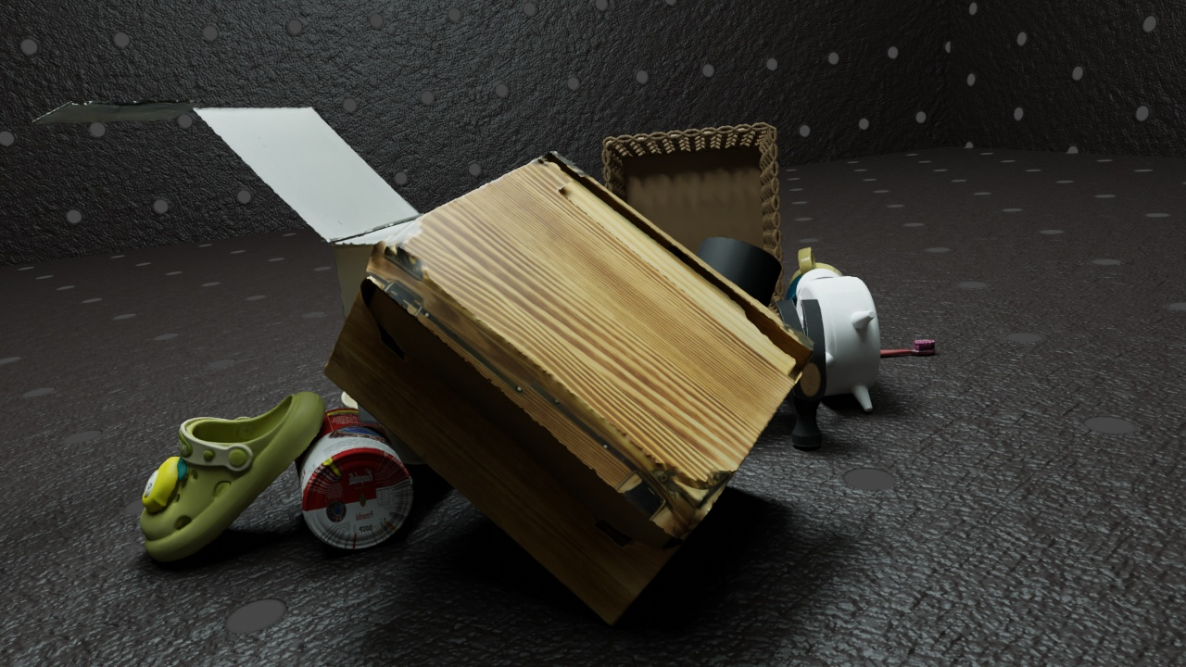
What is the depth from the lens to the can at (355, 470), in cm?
73.1
